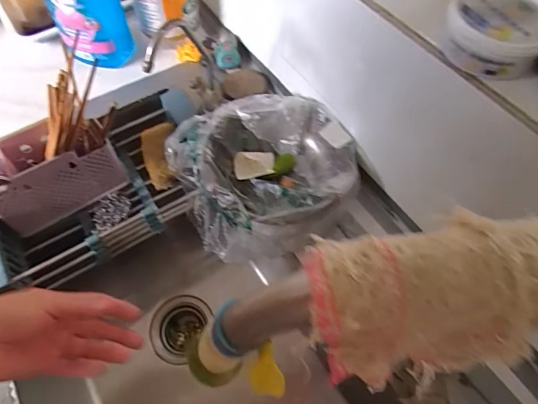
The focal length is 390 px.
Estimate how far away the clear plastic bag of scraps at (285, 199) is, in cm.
57.7
